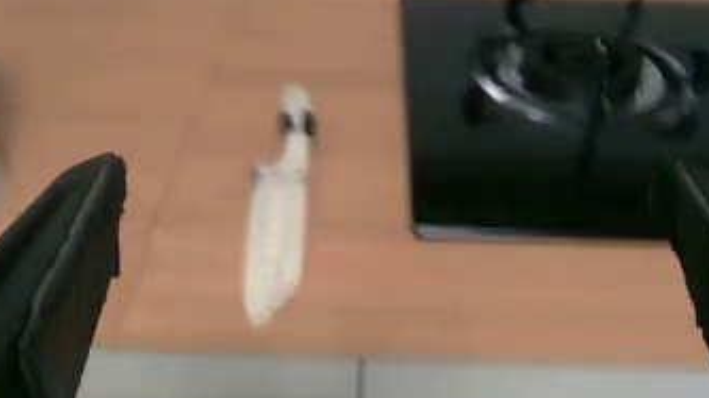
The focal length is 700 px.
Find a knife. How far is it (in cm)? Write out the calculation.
Location: (275, 230)
Endpoints: (252, 204), (305, 209)
Span in the image = sqrt((305 - 252)^2 + (209 - 204)^2) = 53 px
True span ≈ 3.9 cm
Depth = focal length * true span / span in the image = 700 * 3.9 / 53 = 51.5 cm
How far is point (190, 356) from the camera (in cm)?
42.7
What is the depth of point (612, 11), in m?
0.77
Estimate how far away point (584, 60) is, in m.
0.65
